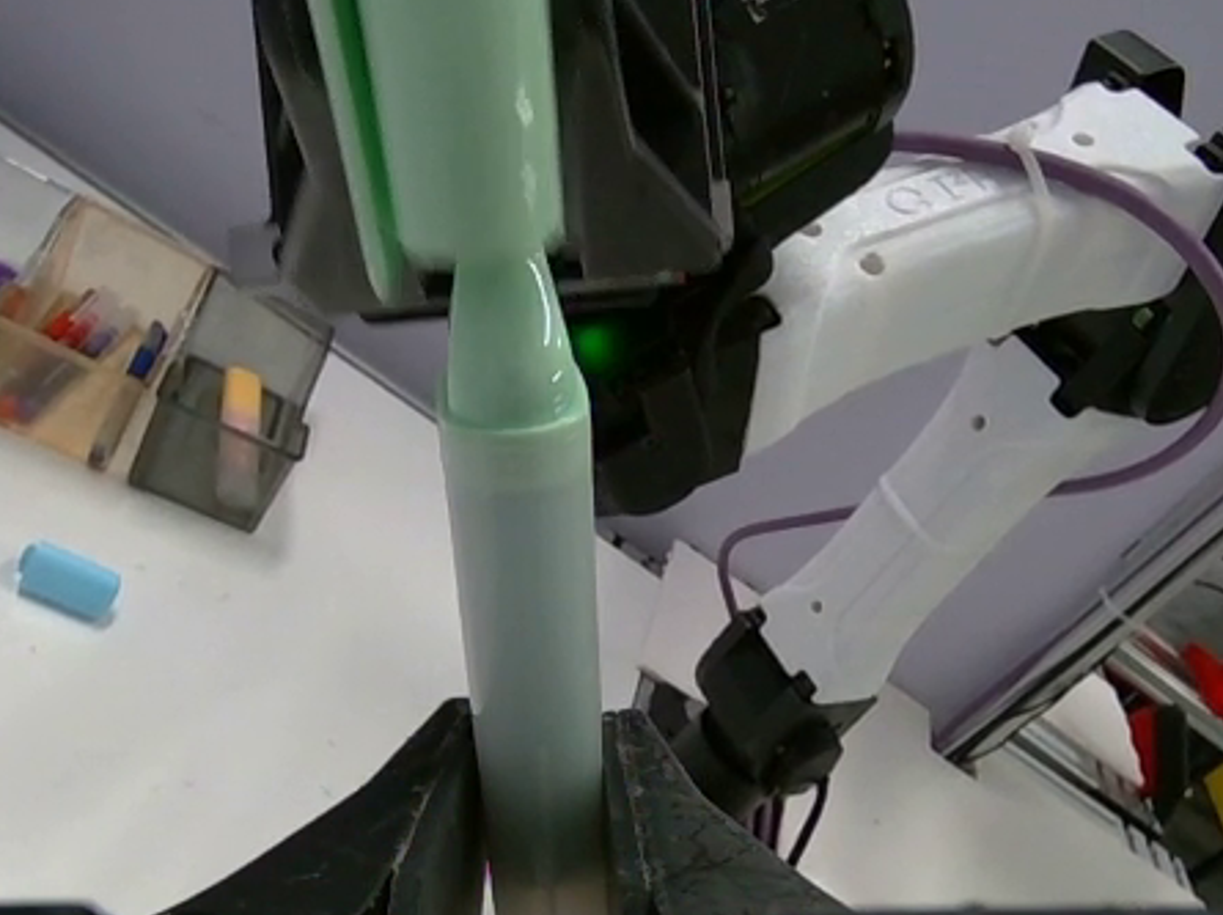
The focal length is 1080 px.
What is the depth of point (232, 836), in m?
0.465
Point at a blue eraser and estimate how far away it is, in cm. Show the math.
Location: (59, 578)
Edge pixels: (21, 562), (114, 601)
Size in the image = sqrt((114 - 21)^2 + (601 - 562)^2) = 101 px
Real size: about 4.4 cm
Distance from the camera = focal length * real size / size in the image = 1080 * 4.4 / 101 = 47.0 cm
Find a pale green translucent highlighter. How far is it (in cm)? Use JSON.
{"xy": [430, 23], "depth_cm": 7.9}
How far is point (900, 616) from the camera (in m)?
0.524
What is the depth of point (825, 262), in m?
0.313
